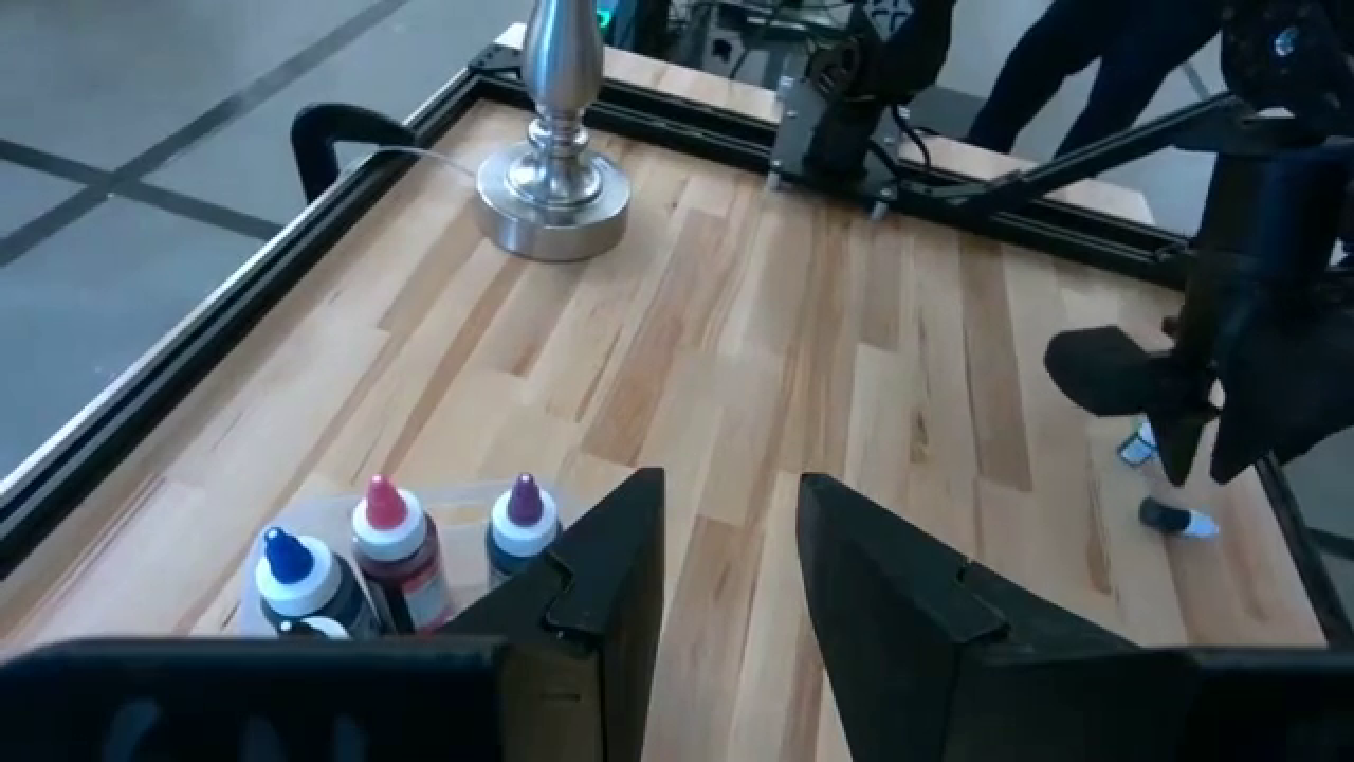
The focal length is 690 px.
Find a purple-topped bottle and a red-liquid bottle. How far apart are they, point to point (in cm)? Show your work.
Purple-topped bottle: at (523, 519), depth ≈ 28.9 cm
Red-liquid bottle: at (396, 551), depth ≈ 27.8 cm
Gap across the image ≈ 5.0 cm
Depth gap = 28.9 − 27.8 = 1.1 cm
Total distance = √(gap across the image² + depth gap²) = √(5.0² + 1.1²) = 5.1 cm
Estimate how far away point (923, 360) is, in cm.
55.7
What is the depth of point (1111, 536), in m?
0.469
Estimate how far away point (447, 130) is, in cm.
66.1
